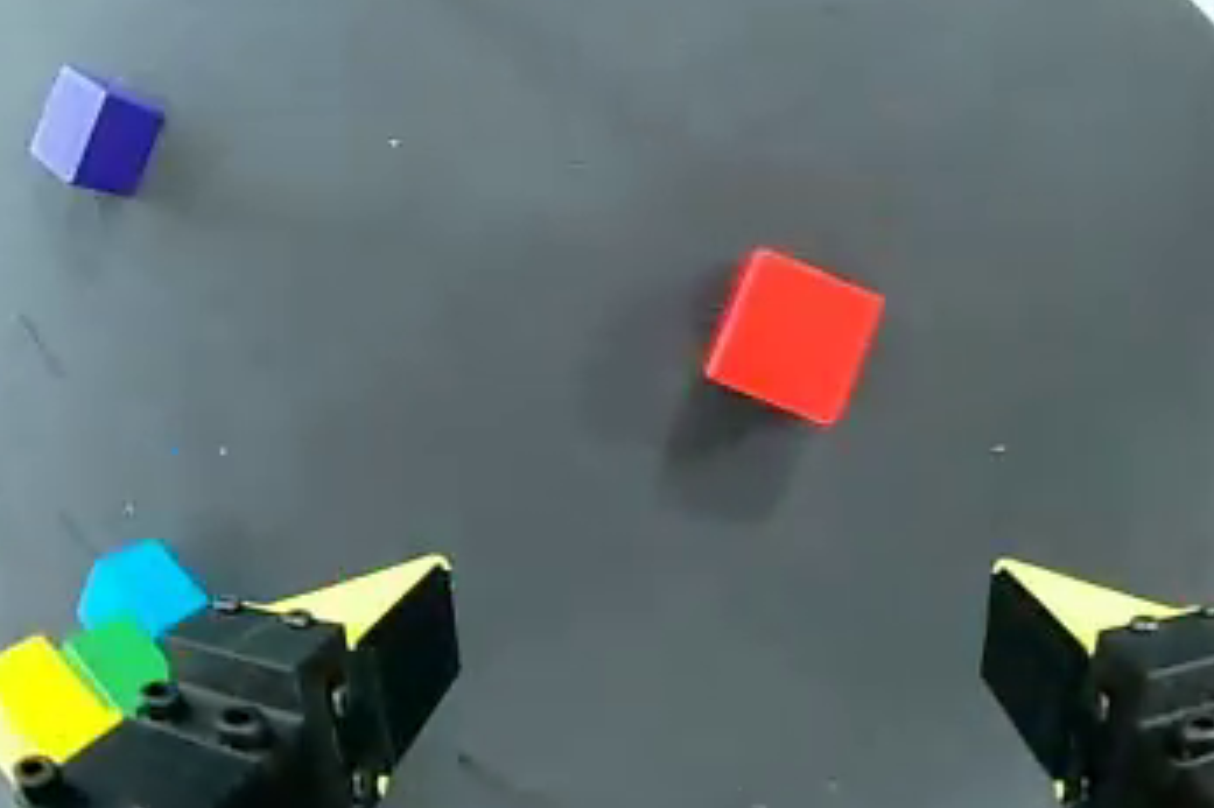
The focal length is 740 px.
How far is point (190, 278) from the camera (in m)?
0.183
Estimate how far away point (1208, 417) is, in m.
0.188
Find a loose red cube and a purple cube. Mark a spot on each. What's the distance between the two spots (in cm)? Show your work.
Loose red cube: pixel (792, 330), depth: about 15.7 cm
Purple cube: pixel (92, 131), depth: about 15.3 cm
Gap across the image: about 20.6 cm
Depth gap = 15.7 - 15.3 = 0.4 cm
Straight-line distance = sqrt(gap across the image^2 + depth gap^2) = sqrt(20.6^2 + 0.4^2) = 20.6 cm
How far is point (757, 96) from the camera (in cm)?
18.7
